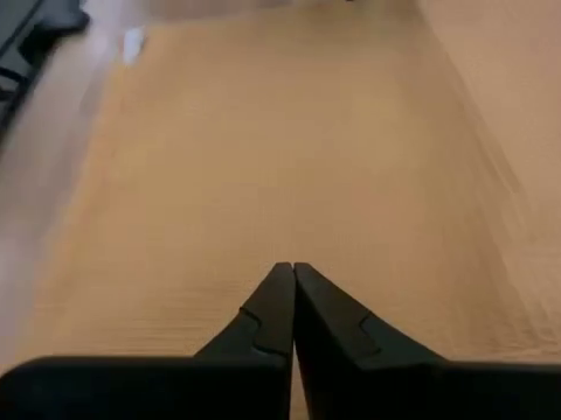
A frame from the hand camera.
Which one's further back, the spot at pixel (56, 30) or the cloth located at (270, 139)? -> The spot at pixel (56, 30).
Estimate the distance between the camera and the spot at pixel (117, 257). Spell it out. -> Sixteen centimetres.
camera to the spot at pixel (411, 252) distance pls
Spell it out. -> Fourteen centimetres.
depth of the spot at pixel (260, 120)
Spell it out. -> Nineteen centimetres.
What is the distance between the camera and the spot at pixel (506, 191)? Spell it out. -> Fourteen centimetres.
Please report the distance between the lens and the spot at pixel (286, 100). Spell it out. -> Twenty centimetres.
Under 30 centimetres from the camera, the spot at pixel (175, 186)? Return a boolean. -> True
